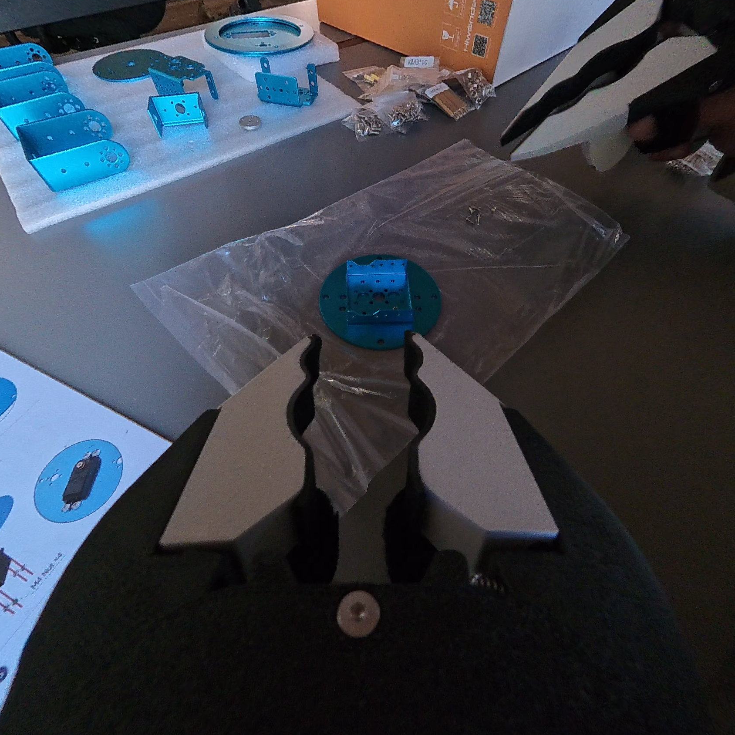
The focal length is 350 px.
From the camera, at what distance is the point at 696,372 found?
205mm

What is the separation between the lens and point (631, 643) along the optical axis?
0.050 meters

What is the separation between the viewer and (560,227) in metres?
0.268

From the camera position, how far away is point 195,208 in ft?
0.916

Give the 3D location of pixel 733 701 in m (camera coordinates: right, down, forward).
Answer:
(0.139, 0.127, 0.133)

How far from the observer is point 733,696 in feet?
0.438

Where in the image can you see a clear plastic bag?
(489, 257)

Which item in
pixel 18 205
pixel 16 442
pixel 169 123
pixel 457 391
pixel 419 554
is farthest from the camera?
pixel 169 123

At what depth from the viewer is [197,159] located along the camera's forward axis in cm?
30.7

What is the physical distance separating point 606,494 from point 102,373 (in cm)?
27.9

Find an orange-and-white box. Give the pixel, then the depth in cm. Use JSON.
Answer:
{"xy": [446, 11], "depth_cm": 36.1}

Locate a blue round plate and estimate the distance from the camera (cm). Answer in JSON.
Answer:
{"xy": [379, 302], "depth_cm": 22.9}

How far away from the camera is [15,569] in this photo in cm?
15.2

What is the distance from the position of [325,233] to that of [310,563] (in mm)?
213

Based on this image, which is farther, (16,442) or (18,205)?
(18,205)

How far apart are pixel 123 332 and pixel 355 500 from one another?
6.90 inches

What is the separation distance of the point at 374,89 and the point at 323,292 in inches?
10.84

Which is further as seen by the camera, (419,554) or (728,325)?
(728,325)

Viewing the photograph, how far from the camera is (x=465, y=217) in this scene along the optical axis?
27.5cm

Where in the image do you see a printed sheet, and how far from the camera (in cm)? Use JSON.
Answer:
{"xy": [3, 472], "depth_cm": 17.4}

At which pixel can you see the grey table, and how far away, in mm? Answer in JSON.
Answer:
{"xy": [84, 268], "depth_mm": 245}

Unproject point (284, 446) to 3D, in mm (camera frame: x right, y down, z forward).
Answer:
(-19, 18, 82)
